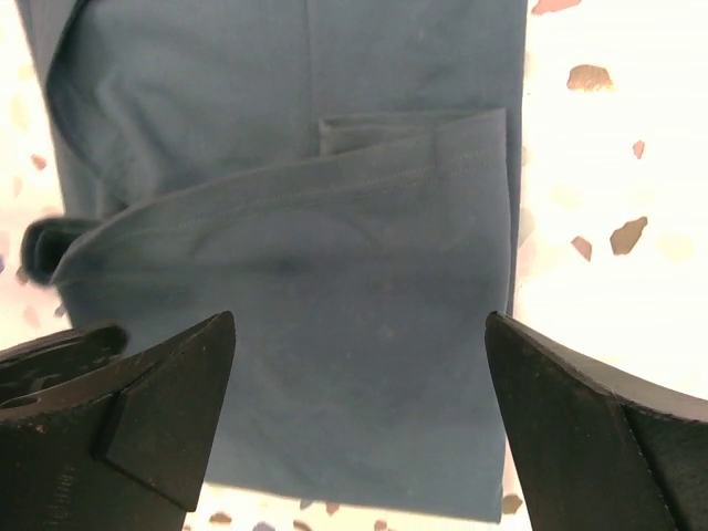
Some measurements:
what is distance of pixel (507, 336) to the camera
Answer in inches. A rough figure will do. 5
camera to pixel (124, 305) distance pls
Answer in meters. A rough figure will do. 0.24
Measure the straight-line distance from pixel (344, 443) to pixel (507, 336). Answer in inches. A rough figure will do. 6
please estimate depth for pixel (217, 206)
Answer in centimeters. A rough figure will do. 22
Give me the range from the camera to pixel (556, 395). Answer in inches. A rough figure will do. 4
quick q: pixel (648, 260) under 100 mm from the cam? no
